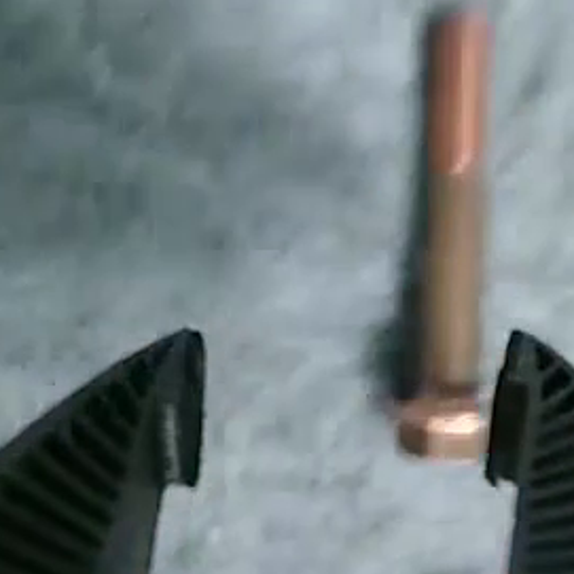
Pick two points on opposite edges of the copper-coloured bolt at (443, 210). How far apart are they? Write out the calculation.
Physical size ≈ 7.2 cm
Endpoints: (441, 458), (446, 18)
Size in pixels = sqrt((446 - 441)^2 + (458 - 18)^2) = 440 px
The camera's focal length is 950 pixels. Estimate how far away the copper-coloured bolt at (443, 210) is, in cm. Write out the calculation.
Depth = focal length * physical size / size in pixels = 950 * 7.2 / 440 = 15.5 cm
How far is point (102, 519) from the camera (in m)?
0.10
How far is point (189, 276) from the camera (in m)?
0.16
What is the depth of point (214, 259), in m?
0.16
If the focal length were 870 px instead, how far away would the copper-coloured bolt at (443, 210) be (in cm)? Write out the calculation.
Depth = focal length * physical size / size in pixels = 870 * 7.2 / 440 = 14.2 cm
